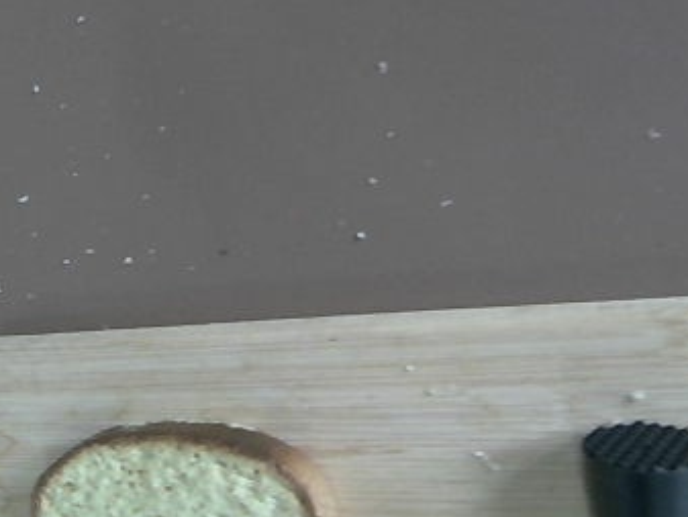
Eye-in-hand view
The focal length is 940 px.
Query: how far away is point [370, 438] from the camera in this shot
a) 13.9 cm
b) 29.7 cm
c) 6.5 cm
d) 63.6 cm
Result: b
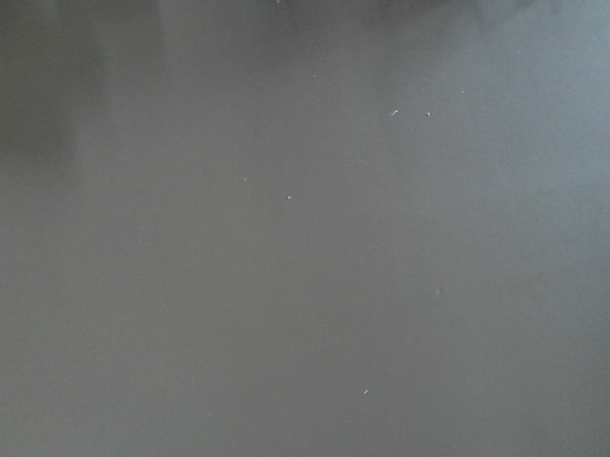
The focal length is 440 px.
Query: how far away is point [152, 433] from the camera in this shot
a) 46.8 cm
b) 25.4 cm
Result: b
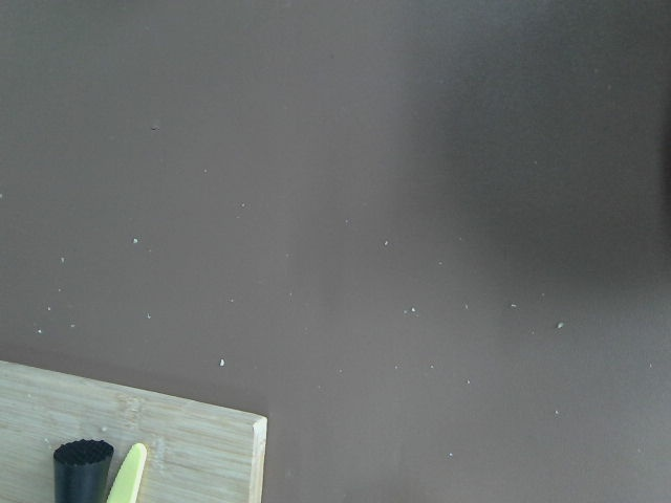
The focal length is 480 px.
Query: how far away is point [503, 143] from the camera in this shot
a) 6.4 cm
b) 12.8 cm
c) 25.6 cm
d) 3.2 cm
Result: c
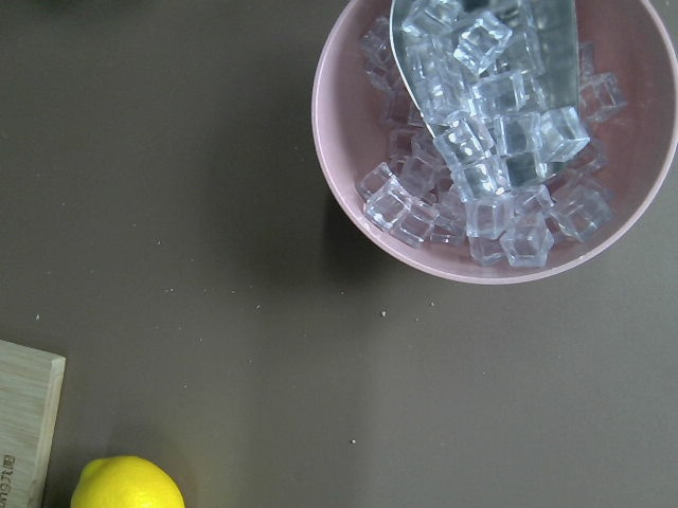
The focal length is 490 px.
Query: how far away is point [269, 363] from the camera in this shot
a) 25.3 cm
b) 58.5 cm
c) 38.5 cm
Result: c
